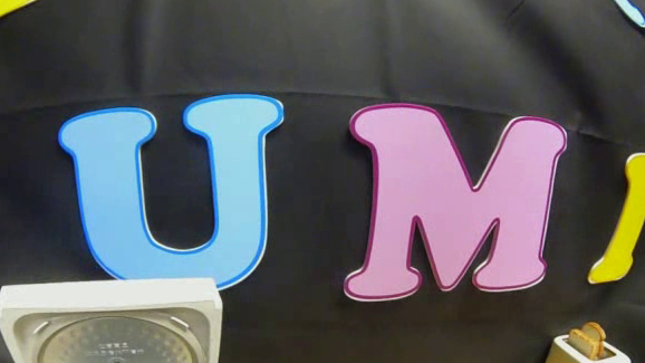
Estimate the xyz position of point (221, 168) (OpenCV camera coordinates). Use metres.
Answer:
(-0.132, -0.022, 0.457)

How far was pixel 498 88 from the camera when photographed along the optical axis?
47.3cm

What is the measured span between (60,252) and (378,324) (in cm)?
53.2

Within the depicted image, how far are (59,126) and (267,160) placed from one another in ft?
1.085

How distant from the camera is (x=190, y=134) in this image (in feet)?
1.483

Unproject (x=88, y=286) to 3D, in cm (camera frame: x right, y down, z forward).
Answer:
(-22.3, 11.2, 27.5)

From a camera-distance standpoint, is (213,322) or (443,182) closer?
(213,322)

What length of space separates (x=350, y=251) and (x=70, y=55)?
0.552 m

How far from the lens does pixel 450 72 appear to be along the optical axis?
470mm

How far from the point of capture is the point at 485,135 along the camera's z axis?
0.475m

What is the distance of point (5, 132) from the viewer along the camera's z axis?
16.59 inches

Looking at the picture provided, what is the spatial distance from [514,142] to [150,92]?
0.528 metres

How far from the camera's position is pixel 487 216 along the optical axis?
0.485 meters

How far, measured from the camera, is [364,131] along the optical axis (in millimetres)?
461

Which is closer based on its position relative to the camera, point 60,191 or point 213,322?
point 213,322

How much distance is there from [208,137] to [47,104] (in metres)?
0.285

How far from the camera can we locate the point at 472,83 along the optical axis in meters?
0.471

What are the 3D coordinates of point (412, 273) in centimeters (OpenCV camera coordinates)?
(13.5, 14.4, 49.2)

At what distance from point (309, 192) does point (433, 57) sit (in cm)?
28.4

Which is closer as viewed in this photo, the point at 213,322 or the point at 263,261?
the point at 213,322

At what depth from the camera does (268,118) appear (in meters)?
0.455
